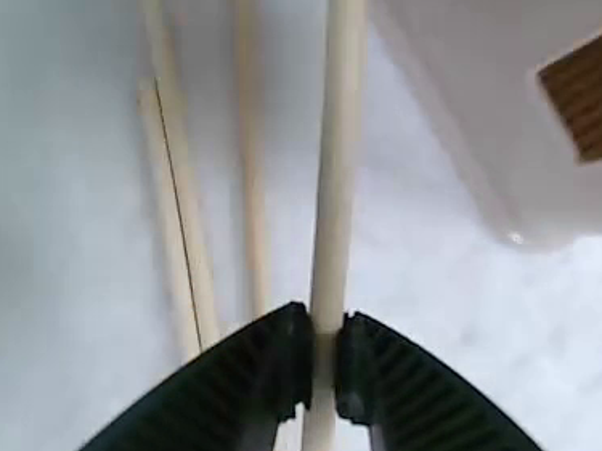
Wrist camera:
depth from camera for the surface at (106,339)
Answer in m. Approximately 0.201 meters.
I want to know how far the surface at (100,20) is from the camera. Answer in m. 0.203 meters or so.
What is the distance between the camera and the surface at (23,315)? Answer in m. Around 0.199 meters.
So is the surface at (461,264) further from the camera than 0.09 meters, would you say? yes
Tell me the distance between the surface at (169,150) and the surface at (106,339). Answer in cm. 5.4 centimeters or so.
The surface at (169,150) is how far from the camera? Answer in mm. Estimated at 204 millimeters.
